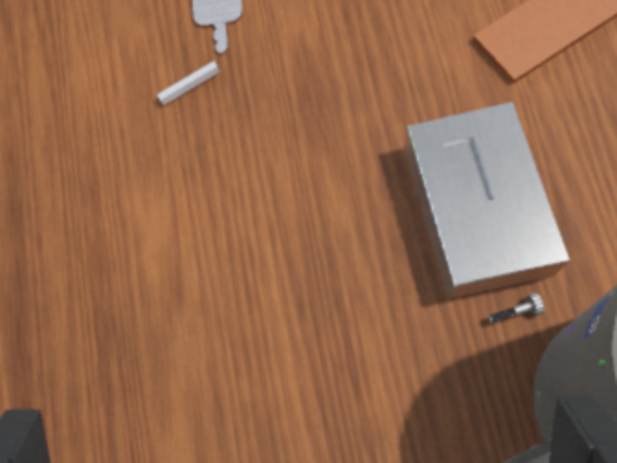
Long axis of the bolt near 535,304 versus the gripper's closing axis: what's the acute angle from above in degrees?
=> 17
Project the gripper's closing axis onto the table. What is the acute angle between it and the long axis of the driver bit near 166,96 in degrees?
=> 30
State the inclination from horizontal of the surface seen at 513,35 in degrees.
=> 0
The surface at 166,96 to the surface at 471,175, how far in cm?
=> 15.7
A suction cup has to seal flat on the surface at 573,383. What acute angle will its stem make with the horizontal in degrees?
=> 1
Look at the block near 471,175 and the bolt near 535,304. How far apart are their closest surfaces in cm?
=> 0.7
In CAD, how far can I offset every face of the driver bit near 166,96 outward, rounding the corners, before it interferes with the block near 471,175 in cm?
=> 10.3
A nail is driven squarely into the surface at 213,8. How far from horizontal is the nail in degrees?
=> 90
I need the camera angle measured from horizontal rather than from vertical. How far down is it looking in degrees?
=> 70
